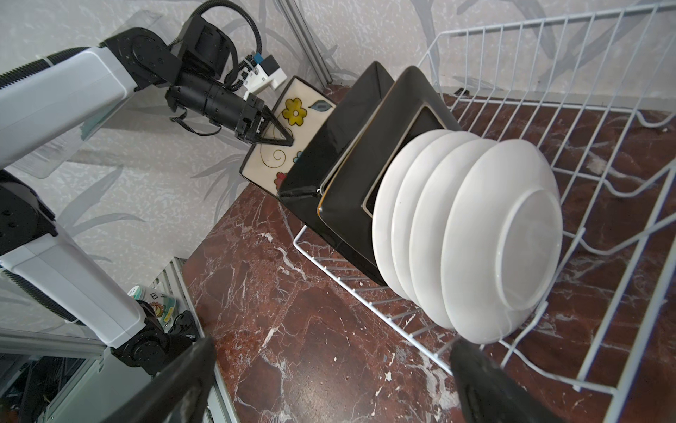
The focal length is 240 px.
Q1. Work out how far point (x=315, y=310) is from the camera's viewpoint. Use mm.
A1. 423 mm

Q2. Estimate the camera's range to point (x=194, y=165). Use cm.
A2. 67.5 cm

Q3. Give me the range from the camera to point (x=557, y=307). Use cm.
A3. 27.7 cm

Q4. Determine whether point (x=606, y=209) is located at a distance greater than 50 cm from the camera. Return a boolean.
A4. false

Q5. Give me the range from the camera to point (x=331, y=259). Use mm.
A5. 457 mm

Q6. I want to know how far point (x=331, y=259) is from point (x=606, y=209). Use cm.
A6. 38.9 cm

